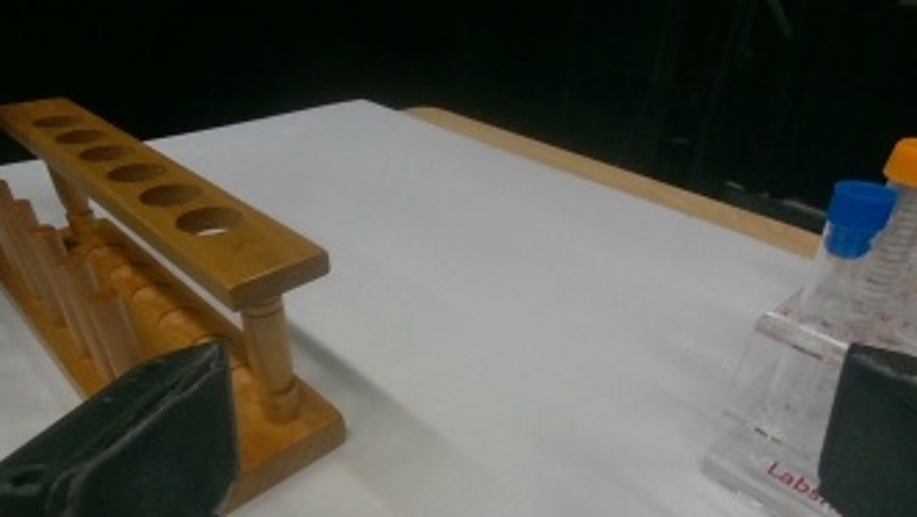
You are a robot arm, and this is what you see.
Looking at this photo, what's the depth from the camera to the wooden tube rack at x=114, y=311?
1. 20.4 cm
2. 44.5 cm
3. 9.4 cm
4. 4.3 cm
1
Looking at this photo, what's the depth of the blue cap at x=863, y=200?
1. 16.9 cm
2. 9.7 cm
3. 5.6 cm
1
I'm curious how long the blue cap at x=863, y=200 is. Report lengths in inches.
0.8 in
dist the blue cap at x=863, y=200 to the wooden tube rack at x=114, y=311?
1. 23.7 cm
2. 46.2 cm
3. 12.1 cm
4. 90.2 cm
1
